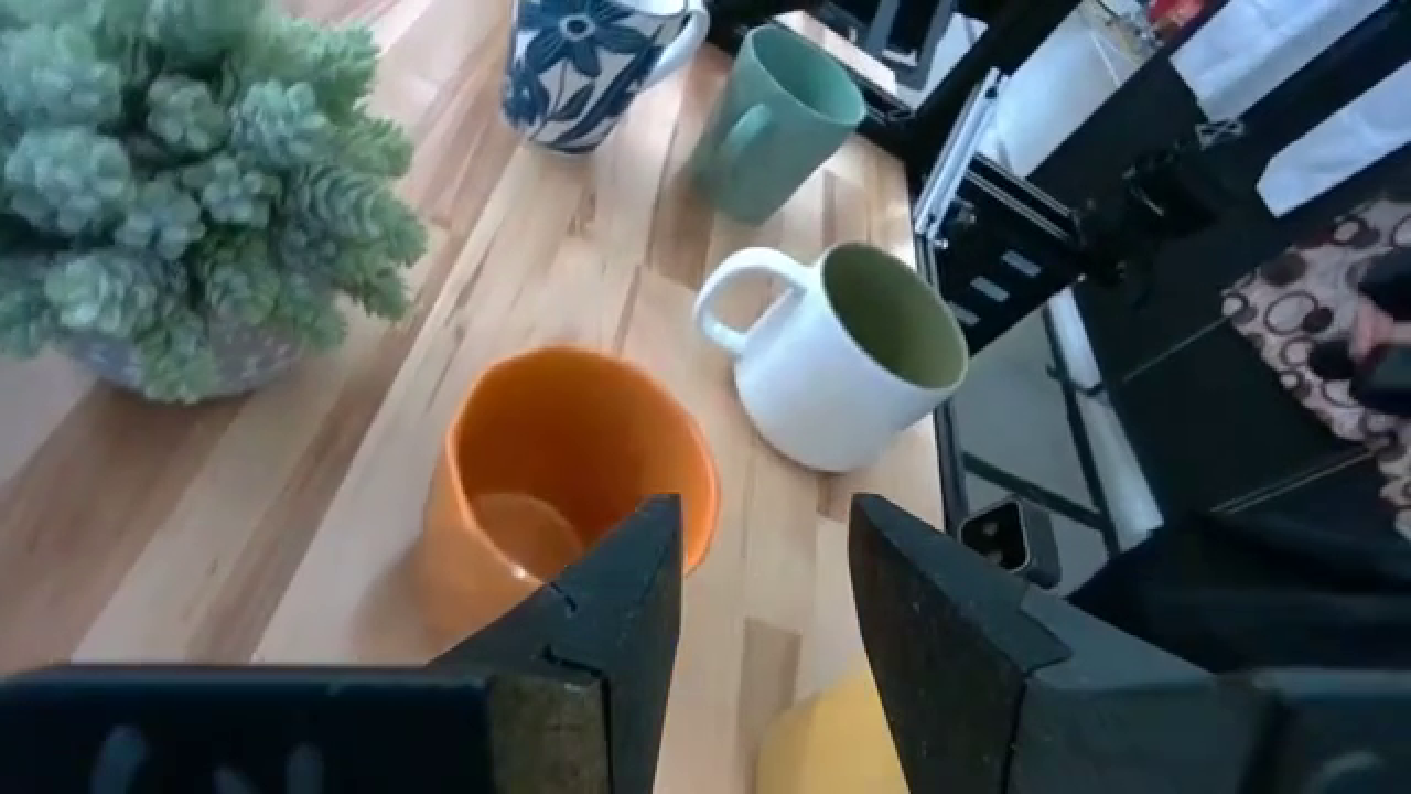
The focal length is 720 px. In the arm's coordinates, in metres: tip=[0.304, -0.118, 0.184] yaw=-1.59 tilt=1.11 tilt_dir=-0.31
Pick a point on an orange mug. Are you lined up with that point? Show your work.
Orange mug: at (576, 440)
Going straight down, the gripper lands at: (463, 773)
Offset right in the image: about 0.007 m
Offset up in the image: about 0.106 m
Image right, in the arm's axes = (cos(yaw), sin(yaw)) = (cos(-1.59), sin(-1.59)) = (-0.019, -1.000)
Image up, in the arm's axes = (-sin(yaw), cos(yaw)) = (1.000, -0.019)
Move = offset right * image right + offset up * image up = 0.007 * (-0.019, -1.000) + 0.106 * (1.000, -0.019) = (0.106, -0.009) m
New position = tip + move = (0.304, -0.118) + (0.106, -0.009) = (0.410, -0.127) m
Distance to move = sqrt(0.106^2 + (-0.009)^2) = 0.106 m
Lined up (within 0.02 m)? 0.106 >= 0.02, so no
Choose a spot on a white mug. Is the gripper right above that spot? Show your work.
White mug: at (849, 353)
Going straight down, the gripper lands at: (463, 773)
Offset right in the image: about 0.122 m
Offset up in the image: about 0.175 m
Image right, in the arm's axes = (cos(yaw), sin(yaw)) = (cos(-1.59), sin(-1.59)) = (-0.019, -1.000)
Image up, in the arm's axes = (-sin(yaw), cos(yaw)) = (1.000, -0.019)
Move = offset right * image right + offset up * image up = 0.122 * (-0.019, -1.000) + 0.175 * (1.000, -0.019) = (0.173, -0.125) m
New position = tip + move = (0.304, -0.118) + (0.173, -0.125) = (0.477, -0.243) m
Distance to move = sqrt(0.173^2 + (-0.125)^2) = 0.213 m
Lined up (within 0.02 m)? 0.213 >= 0.02, so no
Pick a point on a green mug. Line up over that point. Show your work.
Green mug: at (790, 109)
Going straight down, the gripper lands at: (463, 773)
Offset right in the image: about 0.094 m
Offset up in the image: about 0.350 m
Image right, in the arm's axes = (cos(yaw), sin(yaw)) = (cos(-1.59), sin(-1.59)) = (-0.019, -1.000)
Image up, in the arm's axes = (-sin(yaw), cos(yaw)) = (1.000, -0.019)
Move = offset right * image right + offset up * image up = 0.094 * (-0.019, -1.000) + 0.350 * (1.000, -0.019) = (0.348, -0.101) m
New position = tip + move = (0.304, -0.118) + (0.348, -0.101) = (0.652, -0.219) m
Distance to move = sqrt(0.348^2 + (-0.101)^2) = 0.362 m
Already lined up (within 0.02 m)? 0.362 >= 0.02, so no
